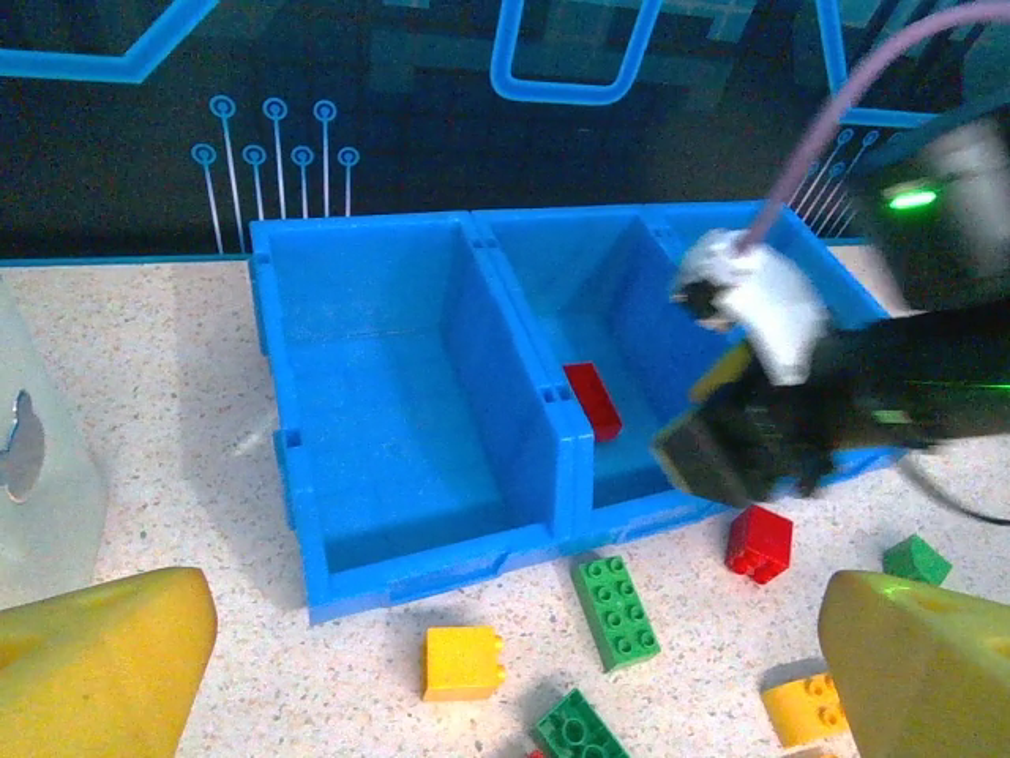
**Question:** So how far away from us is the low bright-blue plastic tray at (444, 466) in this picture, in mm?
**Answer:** around 439 millimetres

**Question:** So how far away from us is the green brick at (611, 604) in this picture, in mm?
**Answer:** around 382 millimetres

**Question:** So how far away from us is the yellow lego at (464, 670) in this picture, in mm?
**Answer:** around 331 millimetres

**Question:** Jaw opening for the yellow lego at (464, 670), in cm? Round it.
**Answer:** around 4 centimetres

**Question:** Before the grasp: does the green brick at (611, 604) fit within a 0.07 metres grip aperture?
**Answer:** yes

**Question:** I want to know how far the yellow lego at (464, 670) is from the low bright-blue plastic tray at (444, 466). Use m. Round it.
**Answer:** around 0.15 metres

